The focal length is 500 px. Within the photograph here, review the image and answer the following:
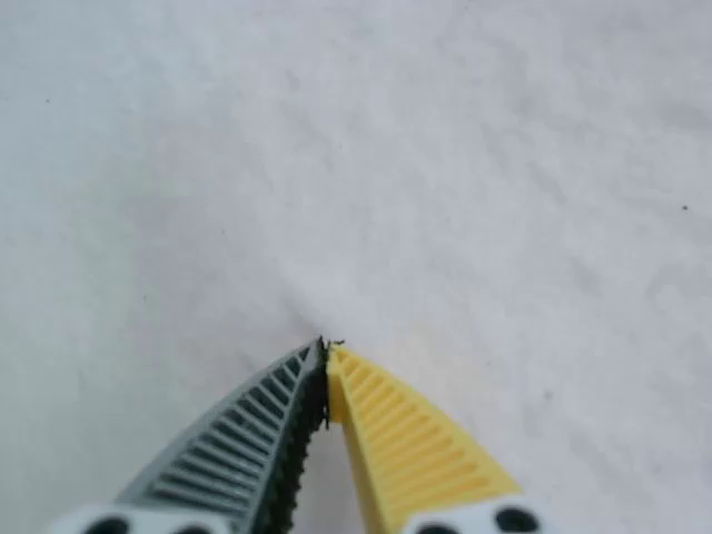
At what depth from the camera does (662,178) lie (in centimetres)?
15.1

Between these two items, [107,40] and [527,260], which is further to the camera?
[107,40]

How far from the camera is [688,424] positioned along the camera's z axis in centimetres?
14.1

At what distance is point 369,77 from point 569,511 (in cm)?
15.9

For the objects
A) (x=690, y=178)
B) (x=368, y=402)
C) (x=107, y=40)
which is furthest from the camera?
(x=107, y=40)

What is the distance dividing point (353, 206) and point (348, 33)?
0.069 m

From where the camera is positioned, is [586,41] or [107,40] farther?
[107,40]

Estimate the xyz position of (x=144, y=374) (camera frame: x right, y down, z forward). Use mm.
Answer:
(-86, 43, 202)

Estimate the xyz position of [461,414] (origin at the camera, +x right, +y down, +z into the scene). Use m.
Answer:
(0.033, 0.047, 0.160)

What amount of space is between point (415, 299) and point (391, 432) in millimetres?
76

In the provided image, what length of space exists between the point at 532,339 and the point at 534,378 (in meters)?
0.012

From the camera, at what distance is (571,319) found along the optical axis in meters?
0.154

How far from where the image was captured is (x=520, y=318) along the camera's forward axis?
15.9 centimetres

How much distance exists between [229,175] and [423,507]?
0.158 m

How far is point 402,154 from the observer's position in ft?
0.595

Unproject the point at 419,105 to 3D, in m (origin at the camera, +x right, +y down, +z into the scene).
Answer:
(0.022, -0.058, 0.182)

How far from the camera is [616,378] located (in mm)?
148

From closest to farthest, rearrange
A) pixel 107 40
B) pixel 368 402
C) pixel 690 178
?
pixel 368 402 → pixel 690 178 → pixel 107 40

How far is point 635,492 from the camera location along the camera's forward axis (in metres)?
0.142

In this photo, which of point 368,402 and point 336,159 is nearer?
point 368,402

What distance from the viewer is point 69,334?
219 millimetres

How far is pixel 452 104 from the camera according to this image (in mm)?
178

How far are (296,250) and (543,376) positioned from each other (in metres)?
0.096
